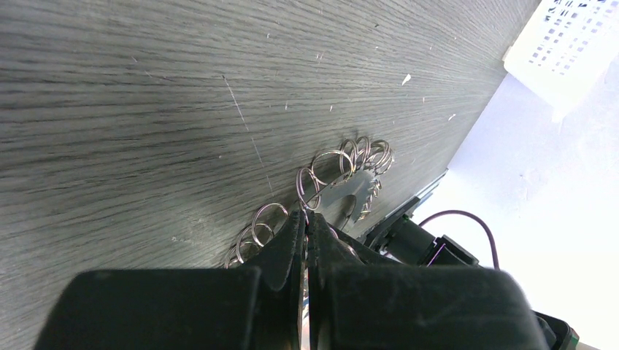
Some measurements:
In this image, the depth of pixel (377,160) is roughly 0.244 meters.
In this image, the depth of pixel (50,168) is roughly 0.069 meters.
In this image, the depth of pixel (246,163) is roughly 0.124 meters.
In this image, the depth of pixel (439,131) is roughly 0.402 meters.
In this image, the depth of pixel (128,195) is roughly 0.090 meters.
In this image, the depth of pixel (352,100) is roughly 0.165 meters.
